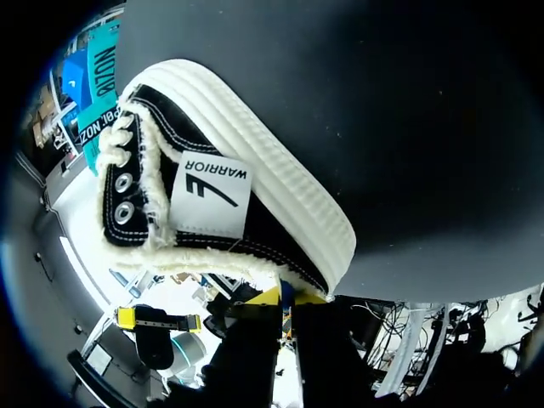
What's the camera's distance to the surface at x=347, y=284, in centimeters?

15.3 cm

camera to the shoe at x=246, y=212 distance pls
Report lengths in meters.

0.080 m

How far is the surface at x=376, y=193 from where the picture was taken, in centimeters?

8.2 cm

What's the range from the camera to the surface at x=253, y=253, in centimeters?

7.9 cm

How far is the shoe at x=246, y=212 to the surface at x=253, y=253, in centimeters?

1.9 cm

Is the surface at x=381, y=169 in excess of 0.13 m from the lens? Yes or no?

no

